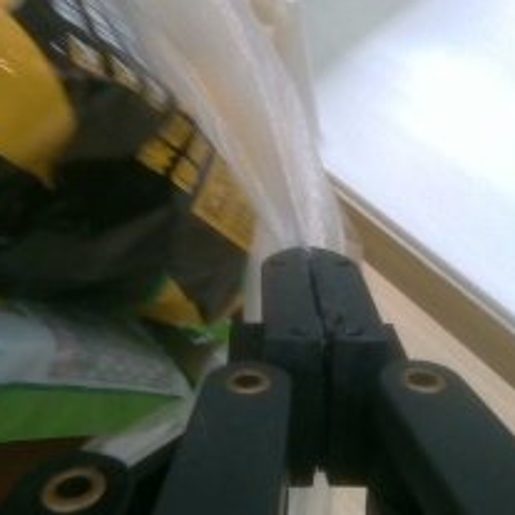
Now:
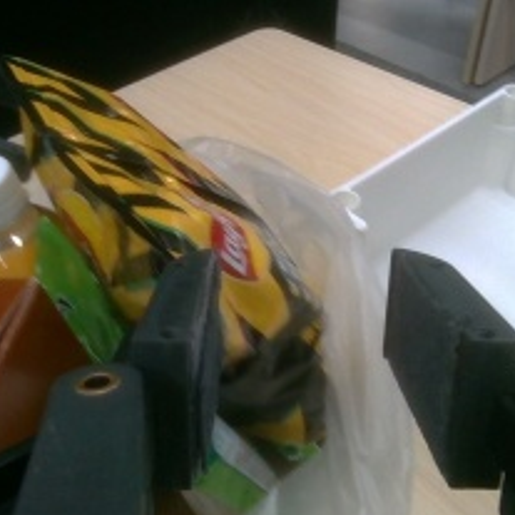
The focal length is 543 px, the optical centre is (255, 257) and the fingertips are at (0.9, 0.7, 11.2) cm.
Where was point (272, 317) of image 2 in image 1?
[22, 117]
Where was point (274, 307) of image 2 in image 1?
[28, 94]
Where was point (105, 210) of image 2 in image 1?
out of view
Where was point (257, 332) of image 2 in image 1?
out of view
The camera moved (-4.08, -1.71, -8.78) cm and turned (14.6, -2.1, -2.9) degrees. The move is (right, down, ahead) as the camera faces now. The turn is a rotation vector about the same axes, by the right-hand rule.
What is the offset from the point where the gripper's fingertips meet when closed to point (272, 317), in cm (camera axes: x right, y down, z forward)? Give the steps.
Same point in image 1: (22, 117)
Lens distortion: small
Without the rotation = (22, 117) rotated by (-14.6, 2.1, 2.9) degrees = (56, 249)
Shift in x = 56 - 272 = -216 px
Pixels from centre = 56 - 255 = -199 px
Depth = (focal length * move right - pixels from centre * move ahead) / shift = (543 * (-4.08) - (-199) * (-8.78)) / (-216) = (-2215.44 - 1747.22) / (-216) = -3962.66 / (-216) = 18.3 cm
Right of the camera = (x - centre x) * depth / focal length = (272 - 255) * 18.3 / 543 = 0.6 cm
Down from the camera = (y - centre y) * depth / focal length = (317 - 257) * 18.3 / 543 = 2.0 cm
Offset = (right, down, depth) - fingertips = (0.6, 2.0, 18.3) - (0.9, 0.7, 11.2) = (-0.3, 1.3, 7.1) cm
Is that point where the fingertips would close? no
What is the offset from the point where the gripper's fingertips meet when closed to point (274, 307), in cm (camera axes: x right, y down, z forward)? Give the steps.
Same point in image 1: (28, 94)
Lens distortion: small
Without the rotation = (28, 94) rotated by (-14.6, 2.1, 2.9) degrees = (65, 228)
Shift in x = 65 - 274 = -209 px
Pixels from centre = 65 - 255 = -190 px
Depth = (focal length * move right - pixels from centre * move ahead) / shift = (543 * (-4.08) - (-190) * (-8.78)) / (-209) = (-2215.44 - 1668.2) / (-209) = -3883.64 / (-209) = 18.6 cm
Right of the camera = (x - centre x) * depth / focal length = (274 - 255) * 18.6 / 543 = 0.7 cm
Down from the camera = (y - centre y) * depth / focal length = (307 - 257) * 18.6 / 543 = 1.7 cm
Offset = (right, down, depth) - fingertips = (0.7, 1.7, 18.6) - (0.9, 0.7, 11.2) = (-0.2, 1.0, 7.4) cm
Is that point where the fingertips would close? no
